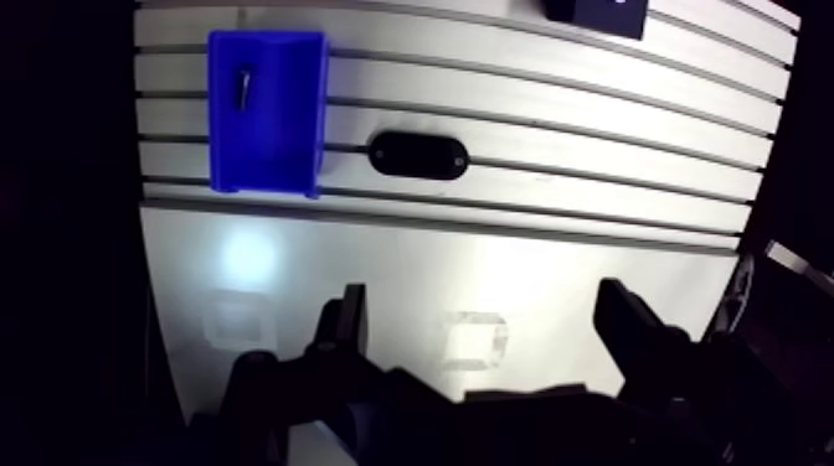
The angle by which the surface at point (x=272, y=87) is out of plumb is 85 deg.
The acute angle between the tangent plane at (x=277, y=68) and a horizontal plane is 0 deg.
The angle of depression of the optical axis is 64 deg.
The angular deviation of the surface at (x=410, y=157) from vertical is 76 deg.
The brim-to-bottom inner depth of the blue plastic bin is 3 inches.
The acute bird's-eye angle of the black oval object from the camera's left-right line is 6 deg.
